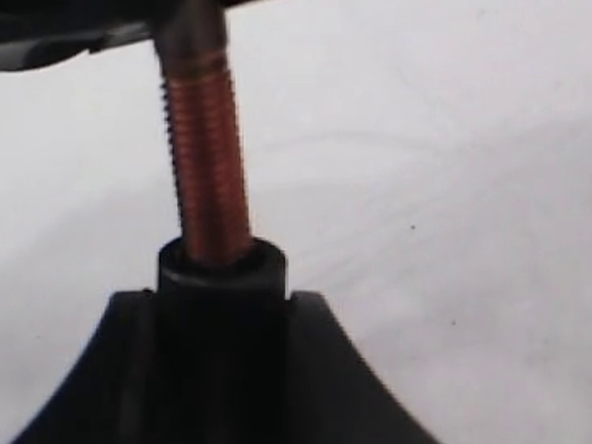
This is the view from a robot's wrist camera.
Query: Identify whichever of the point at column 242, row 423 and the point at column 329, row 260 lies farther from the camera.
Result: point at column 329, row 260
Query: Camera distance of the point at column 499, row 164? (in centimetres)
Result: 30.5
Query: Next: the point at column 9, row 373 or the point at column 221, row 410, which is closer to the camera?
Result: point at column 221, row 410
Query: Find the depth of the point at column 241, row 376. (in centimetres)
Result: 10.7
